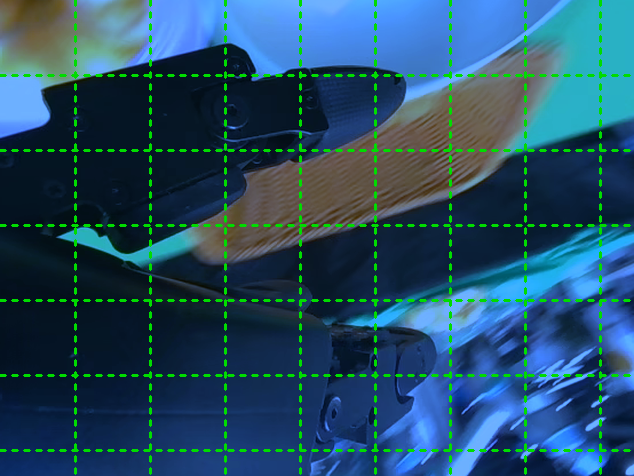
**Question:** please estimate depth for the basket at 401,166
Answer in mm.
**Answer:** 432

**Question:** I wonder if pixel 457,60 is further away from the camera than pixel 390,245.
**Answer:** no

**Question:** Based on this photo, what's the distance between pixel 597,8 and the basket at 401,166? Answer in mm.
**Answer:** 224

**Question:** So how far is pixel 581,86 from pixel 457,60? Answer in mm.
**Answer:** 323

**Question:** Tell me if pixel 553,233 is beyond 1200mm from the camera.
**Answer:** no

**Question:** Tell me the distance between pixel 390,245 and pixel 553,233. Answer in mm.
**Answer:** 353

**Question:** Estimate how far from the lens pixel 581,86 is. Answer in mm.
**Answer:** 494

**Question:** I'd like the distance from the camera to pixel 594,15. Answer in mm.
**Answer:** 383

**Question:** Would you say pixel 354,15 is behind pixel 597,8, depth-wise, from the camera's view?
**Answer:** no

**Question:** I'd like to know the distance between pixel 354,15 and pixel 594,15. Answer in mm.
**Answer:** 254

